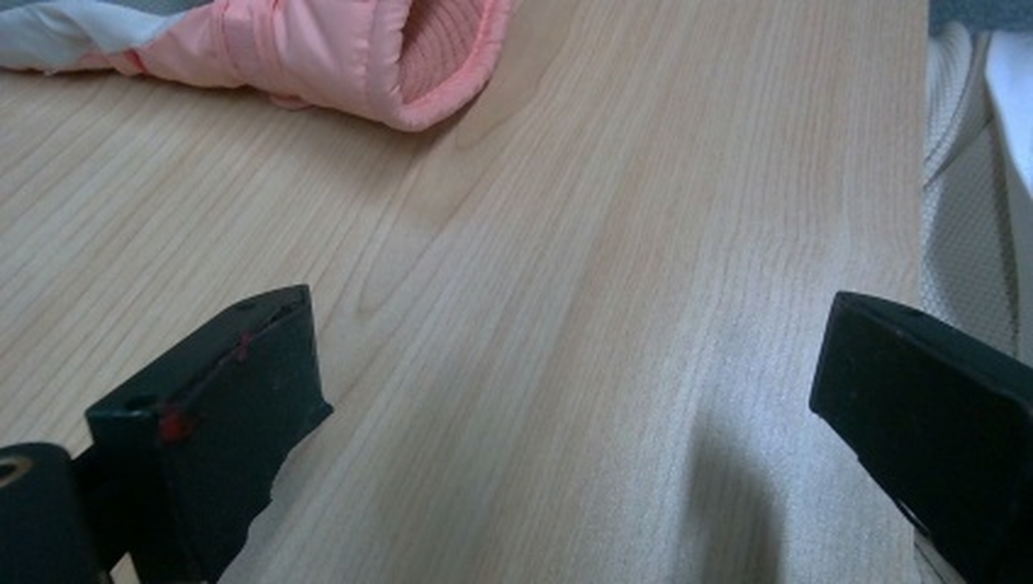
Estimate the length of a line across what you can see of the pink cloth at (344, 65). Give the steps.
Actual size ≈ 14.0 cm
Endpoints: (76, 65), (493, 65)
Size in pixels = 493 - 76 = 417 px
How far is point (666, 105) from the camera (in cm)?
16.1
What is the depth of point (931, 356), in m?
0.067
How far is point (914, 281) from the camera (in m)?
0.127
